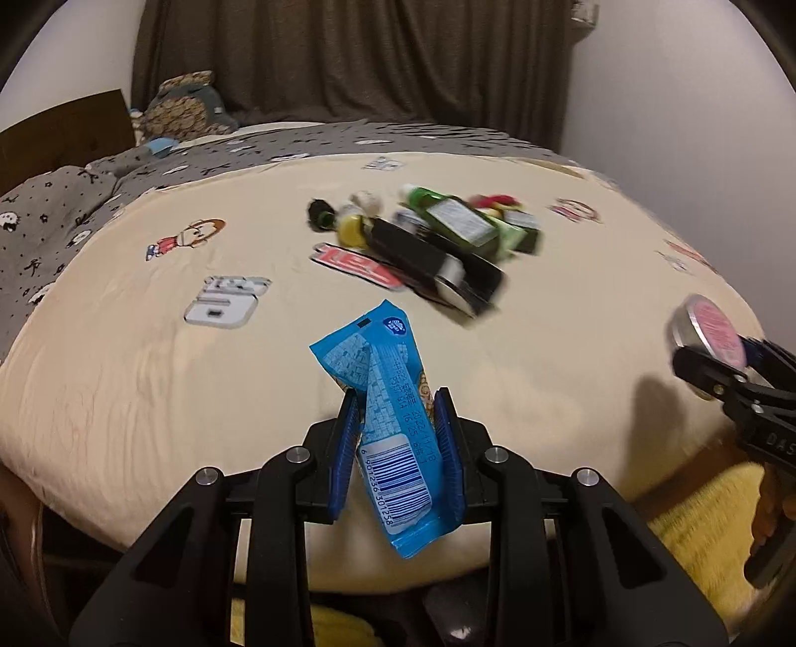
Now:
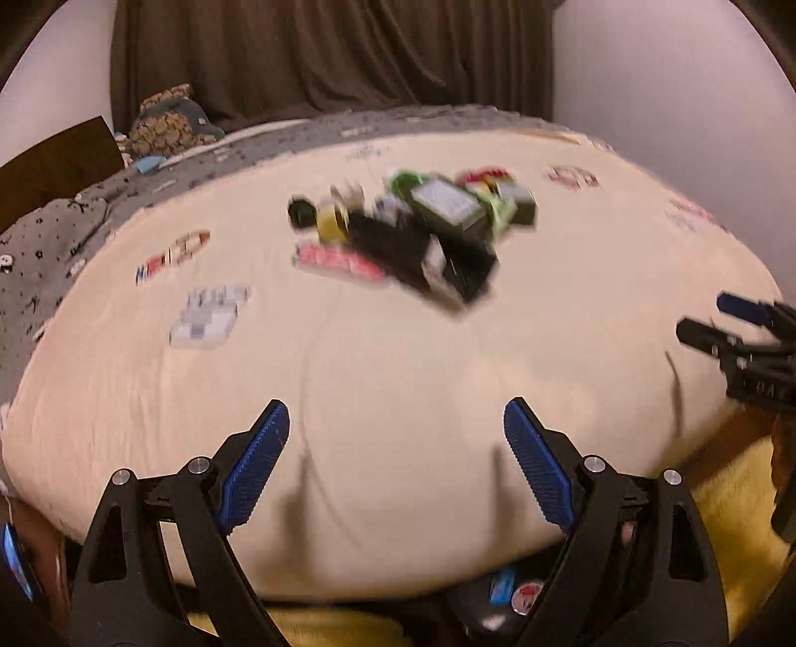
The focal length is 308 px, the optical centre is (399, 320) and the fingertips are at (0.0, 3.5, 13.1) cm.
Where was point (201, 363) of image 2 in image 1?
[218, 343]
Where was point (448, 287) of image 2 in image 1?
[459, 300]
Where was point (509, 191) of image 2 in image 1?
[516, 218]
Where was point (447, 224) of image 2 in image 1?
[462, 243]
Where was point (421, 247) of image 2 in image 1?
[438, 261]
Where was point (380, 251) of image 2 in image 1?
[398, 260]
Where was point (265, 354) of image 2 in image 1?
[286, 343]
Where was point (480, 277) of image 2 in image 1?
[489, 294]
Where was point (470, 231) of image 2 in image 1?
[481, 251]
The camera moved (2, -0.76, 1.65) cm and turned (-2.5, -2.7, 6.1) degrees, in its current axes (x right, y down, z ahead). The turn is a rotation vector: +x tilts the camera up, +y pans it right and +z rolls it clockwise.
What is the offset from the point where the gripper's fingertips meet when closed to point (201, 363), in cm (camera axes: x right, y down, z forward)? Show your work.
In image 1: (218, 343)
Lens distortion: too large to triangulate
Depth by eye ~ 17.8 cm
Right of the camera ~ -13.6 cm
Down from the camera ~ 3.0 cm
Offset = (right, down, depth) - fingertips = (-13.6, 3.0, 17.8) - (0.0, 3.5, 13.1) = (-13.6, -0.5, 4.7) cm
Between the fingers? no
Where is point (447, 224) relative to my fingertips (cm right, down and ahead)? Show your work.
In image 1: (462, 243)
Lens distortion: small
Without the rotation = (462, 243) rotated by (2.5, 2.7, -6.1) degrees = (469, 220)
Parallax in x = 469 - 447 = 22 px
Pixels from centre = 469 - 399 = 70 px
Depth = (focal length * move right - pixels from centre * move ahead) / parallax = (308 * 2 - 70 * 1.65) / 22 = (616 - 115.5) / 22 = 500.5 / 22 = 22.8 cm
Right of the camera ~ 3.7 cm
Down from the camera ~ -7.4 cm
Offset = (right, down, depth) - fingertips = (3.7, -7.4, 22.8) - (0.0, 3.5, 13.1) = (3.7, -10.9, 9.7) cm
Between the fingers? no
